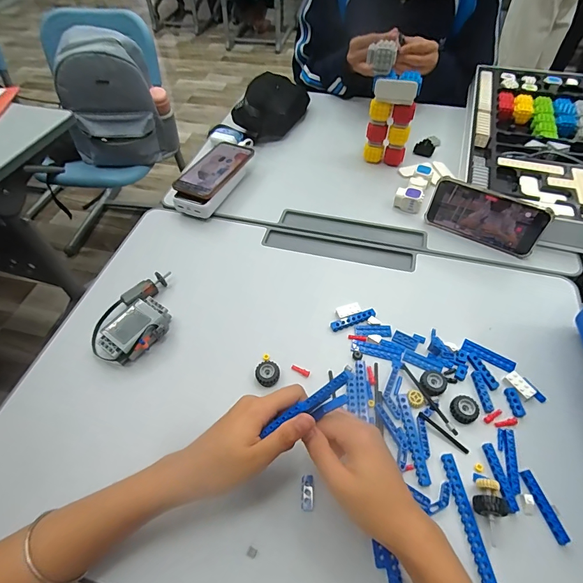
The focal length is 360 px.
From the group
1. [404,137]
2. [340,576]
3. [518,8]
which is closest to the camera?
[340,576]

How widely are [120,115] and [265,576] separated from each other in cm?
115.0

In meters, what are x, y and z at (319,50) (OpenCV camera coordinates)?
(0.070, -0.604, 0.906)

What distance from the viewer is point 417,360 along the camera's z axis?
454 mm

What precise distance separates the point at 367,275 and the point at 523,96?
595mm

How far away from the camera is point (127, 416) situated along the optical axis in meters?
0.501

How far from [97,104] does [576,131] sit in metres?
1.144

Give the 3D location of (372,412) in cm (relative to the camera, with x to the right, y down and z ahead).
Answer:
(9.3, 13.9, 41.5)

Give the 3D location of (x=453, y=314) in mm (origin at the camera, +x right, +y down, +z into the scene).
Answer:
(222, 31, 495)

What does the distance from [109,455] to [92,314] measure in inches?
7.59

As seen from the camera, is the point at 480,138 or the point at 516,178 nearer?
the point at 516,178

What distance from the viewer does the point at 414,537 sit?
28.6 centimetres

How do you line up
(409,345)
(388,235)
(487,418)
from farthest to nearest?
1. (388,235)
2. (409,345)
3. (487,418)

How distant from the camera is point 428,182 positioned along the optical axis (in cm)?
62.6

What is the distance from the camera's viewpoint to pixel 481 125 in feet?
2.344

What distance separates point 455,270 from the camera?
0.536 metres

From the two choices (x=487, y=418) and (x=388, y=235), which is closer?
(x=487, y=418)

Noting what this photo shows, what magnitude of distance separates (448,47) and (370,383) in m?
0.809

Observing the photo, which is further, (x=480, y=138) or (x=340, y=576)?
(x=480, y=138)

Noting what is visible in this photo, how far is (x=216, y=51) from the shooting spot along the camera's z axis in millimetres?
2436

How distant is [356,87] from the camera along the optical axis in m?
0.834

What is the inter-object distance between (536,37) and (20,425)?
208.5 centimetres

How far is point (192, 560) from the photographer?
0.334 meters
